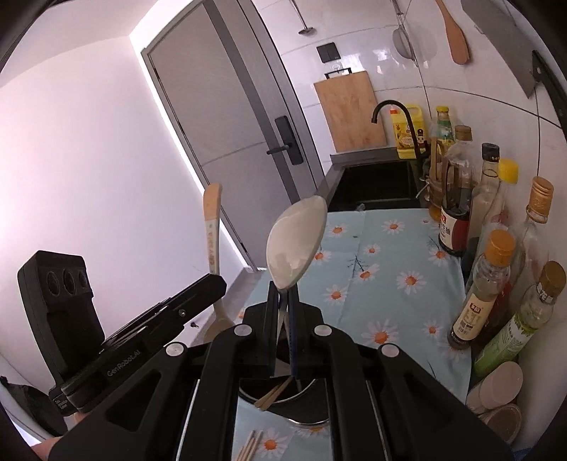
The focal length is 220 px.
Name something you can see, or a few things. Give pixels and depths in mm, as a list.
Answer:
- glossy white ladle (296, 245): 91 mm

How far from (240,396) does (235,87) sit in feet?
4.258

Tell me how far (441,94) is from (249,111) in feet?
3.212

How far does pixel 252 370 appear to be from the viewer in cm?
6.6

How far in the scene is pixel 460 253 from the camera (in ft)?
1.096

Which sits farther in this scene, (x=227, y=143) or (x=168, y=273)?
(x=168, y=273)

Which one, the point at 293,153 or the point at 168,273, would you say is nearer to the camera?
the point at 293,153

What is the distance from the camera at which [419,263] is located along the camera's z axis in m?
0.386

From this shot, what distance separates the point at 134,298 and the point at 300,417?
1.384 meters

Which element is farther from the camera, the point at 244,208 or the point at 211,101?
the point at 244,208

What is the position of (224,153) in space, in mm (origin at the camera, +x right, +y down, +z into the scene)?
(-374, -536, 1329)

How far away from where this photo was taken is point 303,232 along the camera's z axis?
0.297 feet

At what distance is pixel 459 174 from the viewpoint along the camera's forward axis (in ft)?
0.917

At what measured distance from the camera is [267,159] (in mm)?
1236

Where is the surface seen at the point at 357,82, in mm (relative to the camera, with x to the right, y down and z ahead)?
(328, -658, 726)

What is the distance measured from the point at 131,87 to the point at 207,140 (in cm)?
76.7

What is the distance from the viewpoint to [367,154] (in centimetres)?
92.1

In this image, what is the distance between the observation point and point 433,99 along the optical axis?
1.984ft
